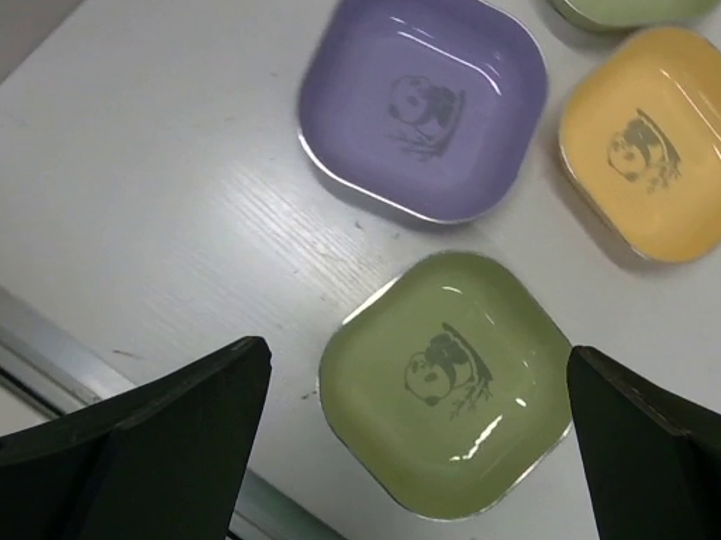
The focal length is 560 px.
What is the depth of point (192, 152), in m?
0.340
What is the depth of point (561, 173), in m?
0.385
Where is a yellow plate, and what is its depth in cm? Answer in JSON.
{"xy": [668, 142], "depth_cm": 40.0}
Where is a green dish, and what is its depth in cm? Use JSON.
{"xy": [442, 377], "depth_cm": 36.2}
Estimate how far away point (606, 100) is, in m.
0.389
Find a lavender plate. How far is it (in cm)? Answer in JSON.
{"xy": [424, 93], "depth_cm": 36.6}
